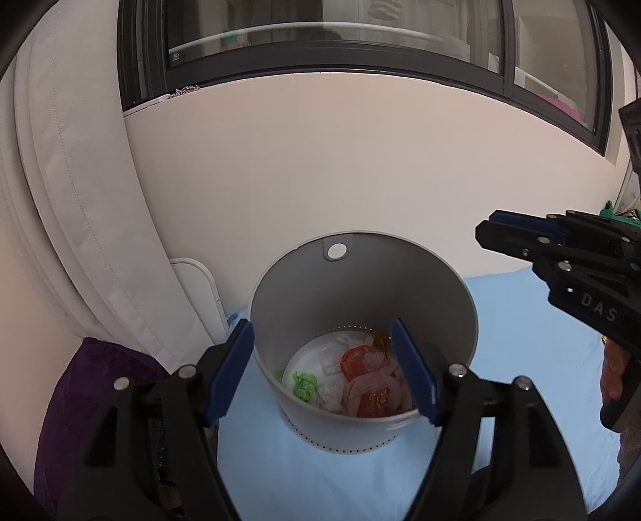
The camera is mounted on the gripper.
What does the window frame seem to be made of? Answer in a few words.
Dark painted metal, by its look

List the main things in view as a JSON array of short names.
["round grey bin", "crumpled items inside the bin", "light blue cloth surface", "dark purple fabric", "white curtain", "dark-framed window", "pale wall", "black and blue gripper jaws", "second black gripper", "part of a hand"]

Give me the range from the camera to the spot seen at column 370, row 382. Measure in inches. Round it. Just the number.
13

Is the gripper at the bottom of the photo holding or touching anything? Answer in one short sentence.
Its two jaws are open on either side of the round bin, but it isn't clear whether they are touching it.

